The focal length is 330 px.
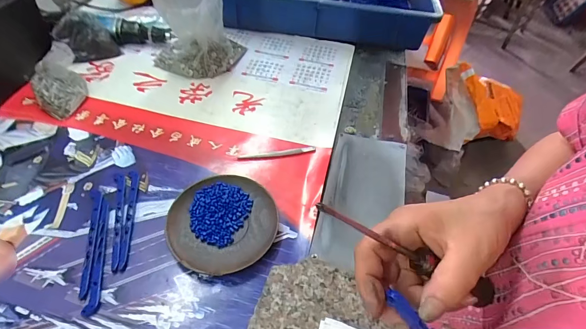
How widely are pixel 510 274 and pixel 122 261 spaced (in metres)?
0.348

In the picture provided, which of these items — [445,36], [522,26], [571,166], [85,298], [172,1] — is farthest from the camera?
[522,26]

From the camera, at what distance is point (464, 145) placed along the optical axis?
4.104 feet

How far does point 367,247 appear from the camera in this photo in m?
0.219

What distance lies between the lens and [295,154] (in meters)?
0.436

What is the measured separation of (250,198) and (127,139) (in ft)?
0.646

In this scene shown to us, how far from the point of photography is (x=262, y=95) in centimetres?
51.2

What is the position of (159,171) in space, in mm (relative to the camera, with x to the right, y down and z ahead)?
(-165, 8, 404)

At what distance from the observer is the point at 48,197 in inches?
14.51

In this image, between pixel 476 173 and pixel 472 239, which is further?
pixel 476 173

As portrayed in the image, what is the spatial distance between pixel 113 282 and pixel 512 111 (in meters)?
1.421

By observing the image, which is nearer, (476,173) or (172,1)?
(172,1)

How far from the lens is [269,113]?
481 mm

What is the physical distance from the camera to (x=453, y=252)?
21.1cm

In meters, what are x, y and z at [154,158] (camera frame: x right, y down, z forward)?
(-0.176, -0.008, 0.417)

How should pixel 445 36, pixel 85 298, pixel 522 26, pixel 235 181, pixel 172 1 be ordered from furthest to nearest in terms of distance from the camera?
pixel 522 26, pixel 445 36, pixel 172 1, pixel 235 181, pixel 85 298

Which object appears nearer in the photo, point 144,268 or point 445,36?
point 144,268

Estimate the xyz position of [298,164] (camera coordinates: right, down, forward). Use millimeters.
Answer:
(7, 0, 425)

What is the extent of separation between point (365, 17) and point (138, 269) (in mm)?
535

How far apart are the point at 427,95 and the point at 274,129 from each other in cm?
133.0

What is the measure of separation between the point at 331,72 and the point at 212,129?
0.233 m

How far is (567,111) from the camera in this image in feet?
1.051

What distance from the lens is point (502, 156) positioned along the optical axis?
4.556ft
